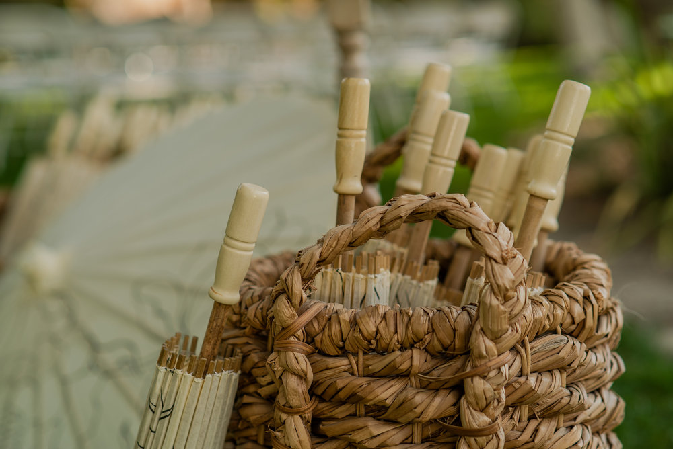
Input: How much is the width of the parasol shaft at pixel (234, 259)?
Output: 22 mm.
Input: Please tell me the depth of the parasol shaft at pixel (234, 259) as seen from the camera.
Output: 663 mm.
